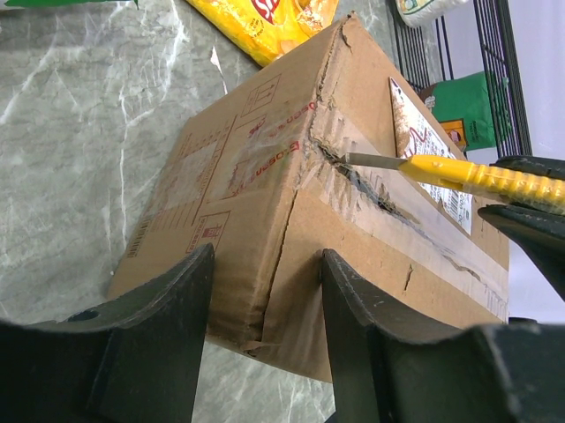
Input: The yellow chips bag at pixel (266, 28) is the destination. Which way should the yellow knife at pixel (542, 193) be pushed: left or right?
Output: Left
Input: For the yellow chips bag at pixel (266, 28), the stationary target, which direction must the white shipping label at pixel (410, 122) be moved horizontally in the image?
Output: Left
Input: Answer farther or closer: relative to the camera, which way must the yellow knife at pixel (542, 193) move to reach the yellow chips bag at pixel (266, 28)?
Output: Farther
Input: With respect to the picture, does the yellow chips bag at pixel (266, 28) head down or up to reach the white shipping label at pixel (410, 122)?
Output: Down
Input: From the camera's viewpoint, does the yellow chips bag at pixel (266, 28) sit closer or farther than the white shipping label at pixel (410, 122)?
Output: Farther
Input: Which way does the yellow chips bag at pixel (266, 28) have to go in the picture to reach the yellow knife at pixel (542, 193)? Up or down?
Output: Down
